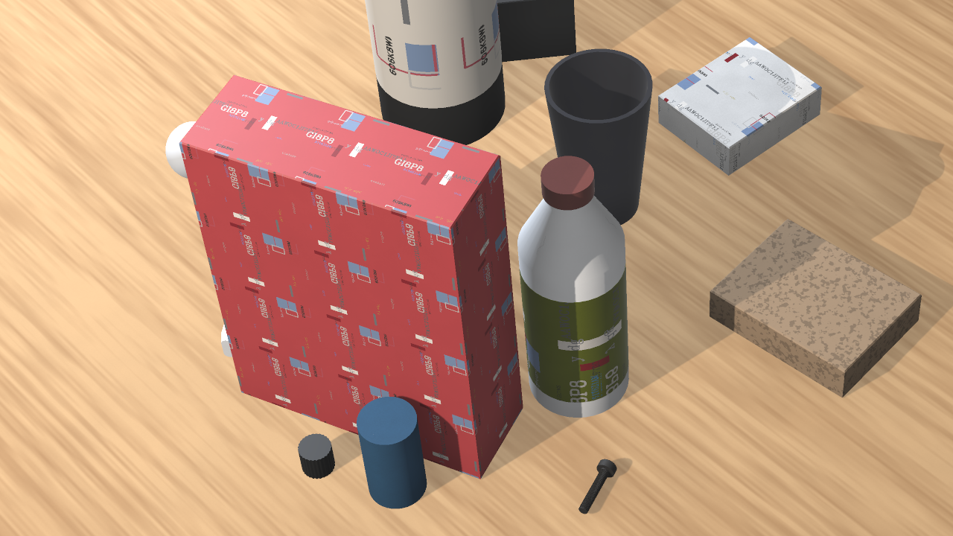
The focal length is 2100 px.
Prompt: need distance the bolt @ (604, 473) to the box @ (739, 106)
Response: approximately 0.3 metres

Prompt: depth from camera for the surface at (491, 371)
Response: approximately 1.2 metres

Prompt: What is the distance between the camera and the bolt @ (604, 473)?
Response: approximately 1.2 metres

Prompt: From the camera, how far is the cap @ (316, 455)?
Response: approximately 1.3 metres

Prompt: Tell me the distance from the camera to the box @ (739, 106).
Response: approximately 1.4 metres

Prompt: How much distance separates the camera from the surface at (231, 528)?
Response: approximately 1.3 metres

